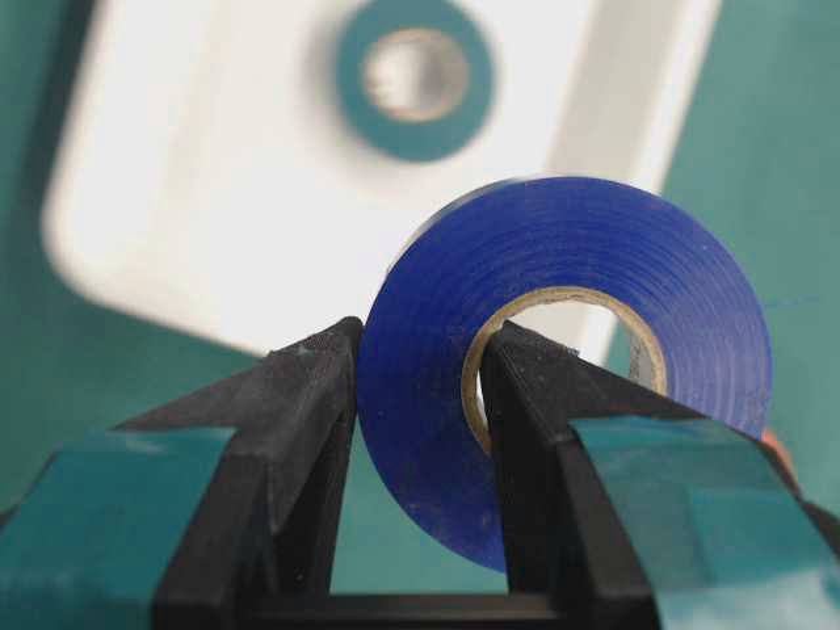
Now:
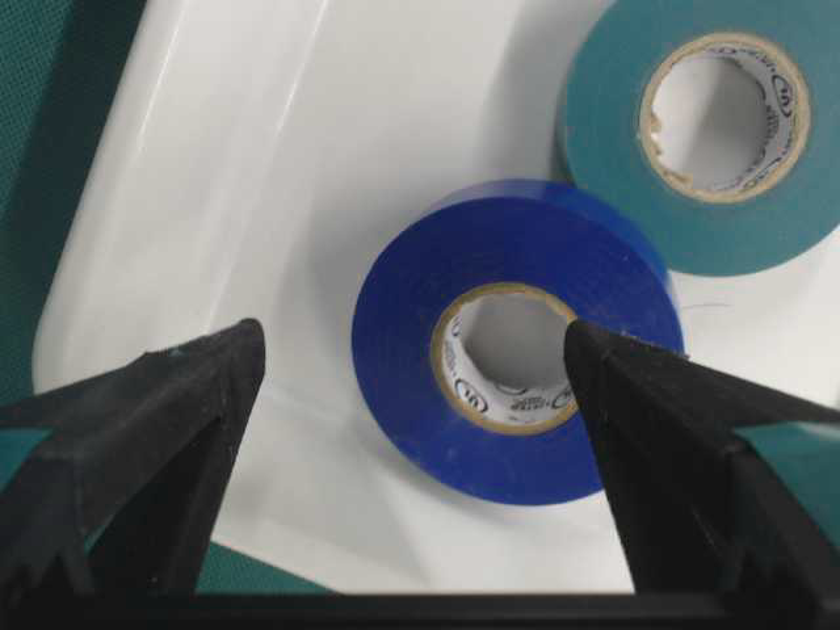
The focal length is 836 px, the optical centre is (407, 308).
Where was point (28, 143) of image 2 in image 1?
[31, 118]
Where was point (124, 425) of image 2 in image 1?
on the gripper
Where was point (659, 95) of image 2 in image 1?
[392, 67]
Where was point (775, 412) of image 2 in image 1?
on the gripper
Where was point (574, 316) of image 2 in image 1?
moved
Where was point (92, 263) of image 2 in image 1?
[74, 168]
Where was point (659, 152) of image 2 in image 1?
[387, 97]
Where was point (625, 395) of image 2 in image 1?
on the gripper
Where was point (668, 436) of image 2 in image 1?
on the gripper
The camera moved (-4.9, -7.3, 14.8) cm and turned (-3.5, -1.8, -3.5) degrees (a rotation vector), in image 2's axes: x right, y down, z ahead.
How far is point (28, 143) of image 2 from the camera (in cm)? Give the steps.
Same point in image 1: (31, 118)
Lens distortion: small
Corrected for the turn = (31, 118) rotated by (3.5, 1.8, 3.5) degrees = (70, 44)
Parallax in y = 44 - 143 = -99 px
Pixels from centre = 44 - 308 = -264 px
Depth = (focal length * move down - pixels from centre * move ahead) / parallax = (836 * (-7.3) - (-264) * 14.8) / (-99) = (-6102.8 - (-3907.2)) / (-99) = -2195.6 / (-99) = 22.2 cm
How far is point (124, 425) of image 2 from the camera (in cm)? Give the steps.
Same point in image 1: it moves with the camera, so can't triangulate
Estimated depth: about 10.4 cm
